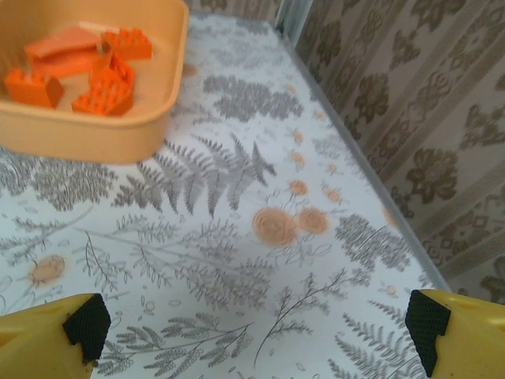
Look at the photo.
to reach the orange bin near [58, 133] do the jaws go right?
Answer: No.
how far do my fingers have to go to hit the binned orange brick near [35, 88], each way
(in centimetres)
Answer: 19.1 to the left, 3.9 up, 21.1 forward
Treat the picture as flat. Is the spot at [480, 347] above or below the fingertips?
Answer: Below.
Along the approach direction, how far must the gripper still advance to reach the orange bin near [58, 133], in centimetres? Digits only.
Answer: 15.2
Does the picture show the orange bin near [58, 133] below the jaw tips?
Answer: No.
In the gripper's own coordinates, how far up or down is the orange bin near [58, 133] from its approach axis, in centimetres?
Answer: 1.4 up
